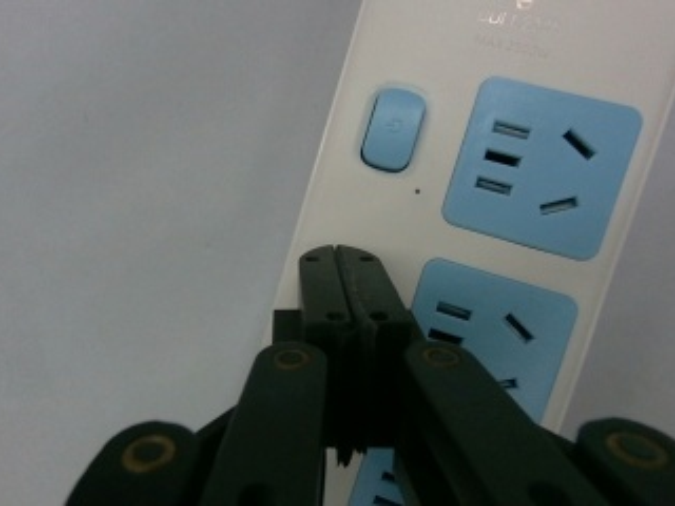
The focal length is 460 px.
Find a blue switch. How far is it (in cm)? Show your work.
Position in the image: (397, 114)
Edge pixels: (381, 170), (404, 91)
Size in the image = √((404 - 381)² + (170 - 91)²) = 82 px
True size ≈ 1.8 cm
Distance from the camera = focal length · true size / size in the image = 460 · 1.8 / 82 = 10.1 cm
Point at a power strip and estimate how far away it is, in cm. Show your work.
Position in the image: (503, 100)
Edge pixels: (330, 115), (631, 217)
Size in the image = √((631 - 330)² + (217 - 115)²) = 318 px
True size ≈ 7.0 cm
Distance from the camera = focal length · true size / size in the image = 460 · 7.0 / 318 = 10.1 cm
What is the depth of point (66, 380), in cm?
15.4
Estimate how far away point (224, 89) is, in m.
0.143
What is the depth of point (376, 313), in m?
0.076
